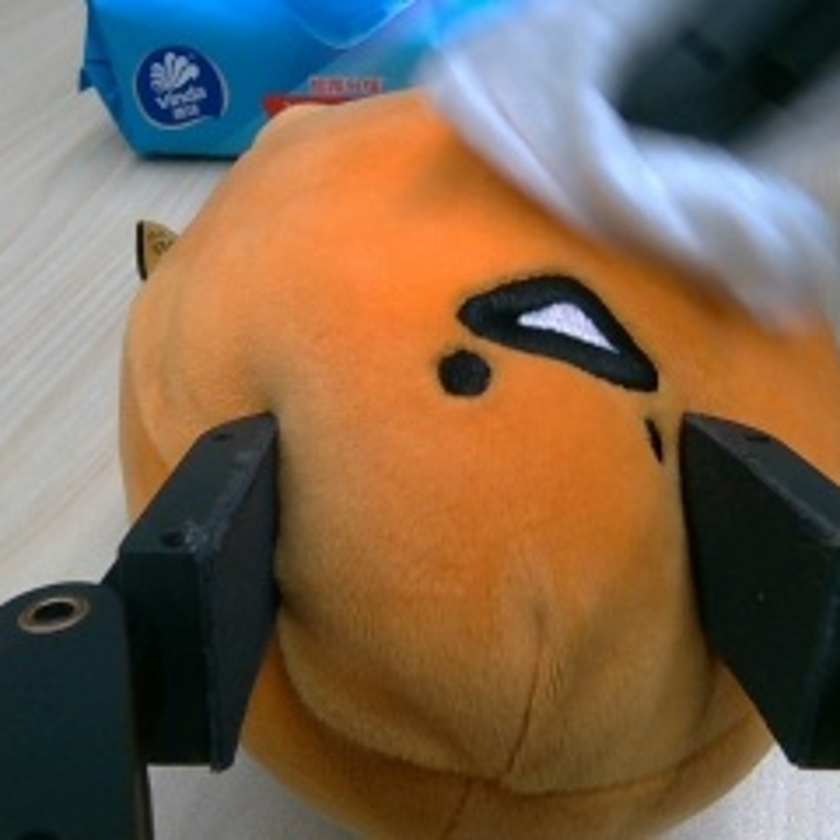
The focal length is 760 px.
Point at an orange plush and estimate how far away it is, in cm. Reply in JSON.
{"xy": [498, 698], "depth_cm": 7.3}
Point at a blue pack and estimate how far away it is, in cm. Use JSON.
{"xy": [197, 64], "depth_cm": 26.2}
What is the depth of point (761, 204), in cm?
9.8
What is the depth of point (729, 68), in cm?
9.7
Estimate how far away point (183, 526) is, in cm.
6.9
